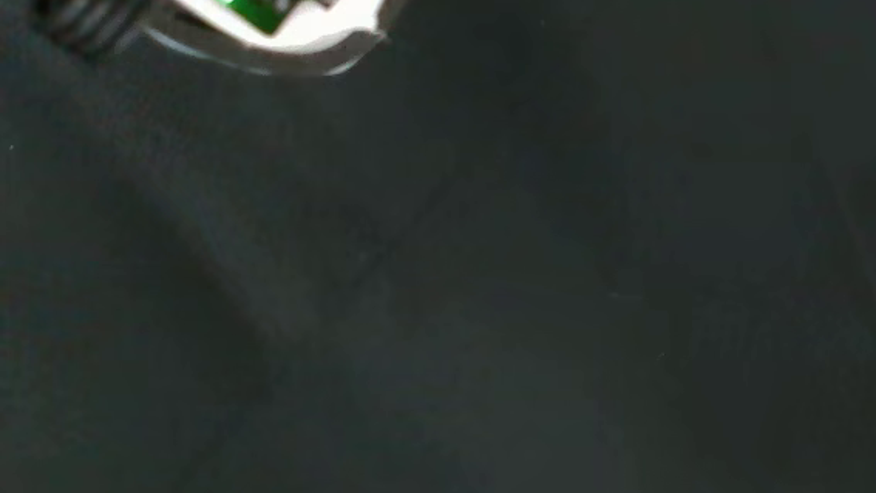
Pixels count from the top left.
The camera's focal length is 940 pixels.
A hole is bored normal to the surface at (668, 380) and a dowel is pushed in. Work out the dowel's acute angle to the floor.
90 deg.
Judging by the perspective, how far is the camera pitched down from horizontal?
48 deg.
